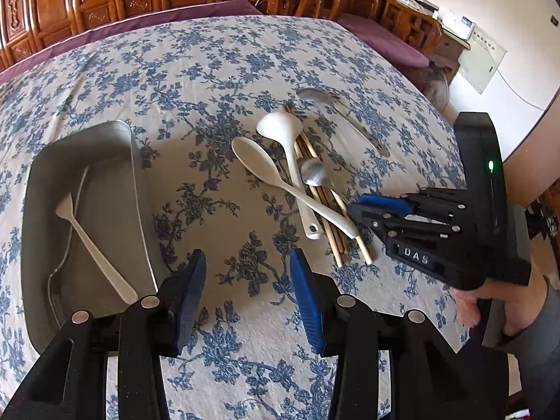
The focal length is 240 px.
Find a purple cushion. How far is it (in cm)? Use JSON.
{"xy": [366, 30], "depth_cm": 83.3}
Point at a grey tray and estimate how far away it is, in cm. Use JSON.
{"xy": [114, 213], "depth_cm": 21.1}
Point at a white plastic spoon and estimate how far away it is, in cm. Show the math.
Pixel: (248, 151)
Endpoints: (232, 140), (351, 238)
Size in the image = sqrt((351 - 232)^2 + (238 - 140)^2) = 154 px
Actual size: about 15.1 cm
Distance = focal length * actual size / size in the image = 240 * 15.1 / 154 = 23.5 cm
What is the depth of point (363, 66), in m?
0.421
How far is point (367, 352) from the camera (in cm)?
5.2
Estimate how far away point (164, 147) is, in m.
0.260
